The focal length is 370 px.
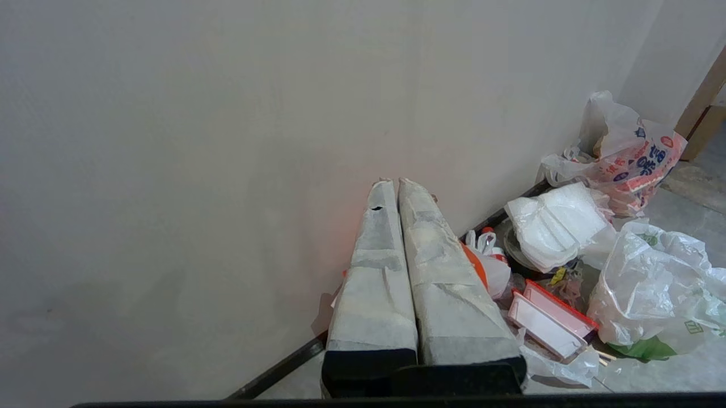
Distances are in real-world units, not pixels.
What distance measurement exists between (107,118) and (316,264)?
1.324 feet

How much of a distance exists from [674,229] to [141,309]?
4.459 feet

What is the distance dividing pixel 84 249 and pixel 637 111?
1.48 meters

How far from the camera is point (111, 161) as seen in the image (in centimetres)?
36.7

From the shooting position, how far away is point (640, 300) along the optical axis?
0.71m

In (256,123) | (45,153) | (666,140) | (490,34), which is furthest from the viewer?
(666,140)

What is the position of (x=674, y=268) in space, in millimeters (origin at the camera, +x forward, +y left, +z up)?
(683, -582, -109)

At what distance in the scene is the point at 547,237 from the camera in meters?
0.92

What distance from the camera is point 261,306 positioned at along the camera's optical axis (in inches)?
25.02

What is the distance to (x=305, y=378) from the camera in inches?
30.90

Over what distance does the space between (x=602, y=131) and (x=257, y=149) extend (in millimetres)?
1142

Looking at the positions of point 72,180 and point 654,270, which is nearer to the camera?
point 72,180

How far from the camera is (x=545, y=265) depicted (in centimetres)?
83.6

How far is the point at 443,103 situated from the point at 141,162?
0.48 m

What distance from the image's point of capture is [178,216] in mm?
447

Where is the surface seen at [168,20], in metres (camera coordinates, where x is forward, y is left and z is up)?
(0.334, 0.180, 0.176)

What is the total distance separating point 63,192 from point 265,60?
0.24 metres

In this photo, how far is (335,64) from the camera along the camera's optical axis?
1.545ft

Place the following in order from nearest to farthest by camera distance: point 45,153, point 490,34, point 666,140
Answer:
point 45,153, point 490,34, point 666,140

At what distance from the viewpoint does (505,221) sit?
1.13 meters

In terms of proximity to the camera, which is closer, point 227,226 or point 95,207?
point 95,207

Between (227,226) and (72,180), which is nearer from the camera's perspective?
(72,180)

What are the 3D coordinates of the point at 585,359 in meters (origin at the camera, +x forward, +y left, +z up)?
(0.743, -0.452, -0.303)
